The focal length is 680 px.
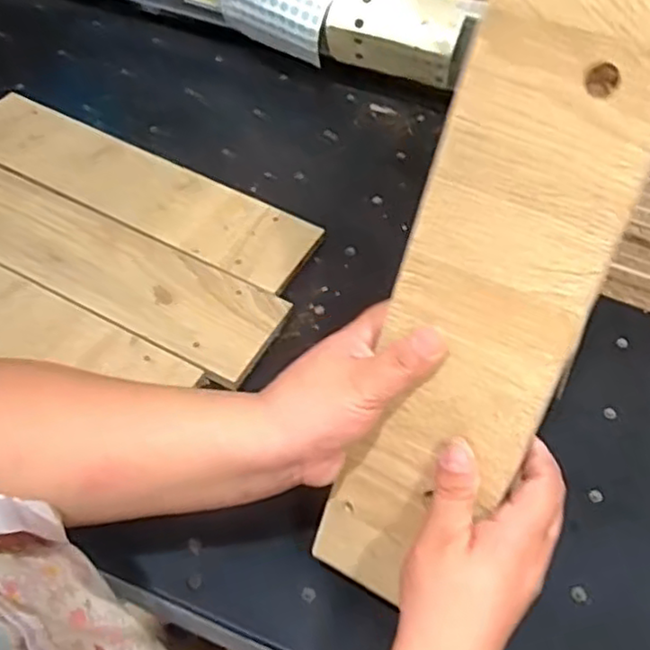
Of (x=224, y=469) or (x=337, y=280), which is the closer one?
(x=224, y=469)

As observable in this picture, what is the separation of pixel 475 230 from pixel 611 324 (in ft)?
1.035

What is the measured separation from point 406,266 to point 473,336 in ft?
0.162

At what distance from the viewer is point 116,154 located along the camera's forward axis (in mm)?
651

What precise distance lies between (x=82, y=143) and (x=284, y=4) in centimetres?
24.7

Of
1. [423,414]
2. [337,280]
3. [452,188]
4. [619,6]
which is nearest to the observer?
[619,6]

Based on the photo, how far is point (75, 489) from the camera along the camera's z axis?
348 mm

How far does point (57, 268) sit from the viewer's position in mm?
565

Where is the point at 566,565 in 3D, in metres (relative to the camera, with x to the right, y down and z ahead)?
(0.167, 0.166, 0.468)

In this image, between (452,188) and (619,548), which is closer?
(452,188)

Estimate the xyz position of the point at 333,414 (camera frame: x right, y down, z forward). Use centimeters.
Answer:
(0.4, 4.6, 34.9)

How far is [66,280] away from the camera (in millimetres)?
559

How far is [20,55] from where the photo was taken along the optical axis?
753mm

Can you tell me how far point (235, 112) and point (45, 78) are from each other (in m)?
0.203

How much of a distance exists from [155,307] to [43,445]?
21.2cm

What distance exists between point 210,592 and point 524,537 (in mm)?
212

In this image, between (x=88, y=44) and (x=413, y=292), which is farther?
(x=88, y=44)

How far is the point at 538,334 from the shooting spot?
12.86 inches

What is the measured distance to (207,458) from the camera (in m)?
0.351

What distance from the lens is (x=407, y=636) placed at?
32.6cm

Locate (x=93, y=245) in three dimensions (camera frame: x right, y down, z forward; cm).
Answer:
(-20.0, -6.8, 58.4)

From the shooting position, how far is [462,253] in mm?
335

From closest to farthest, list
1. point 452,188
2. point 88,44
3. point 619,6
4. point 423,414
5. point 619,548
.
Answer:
point 619,6 → point 452,188 → point 423,414 → point 619,548 → point 88,44
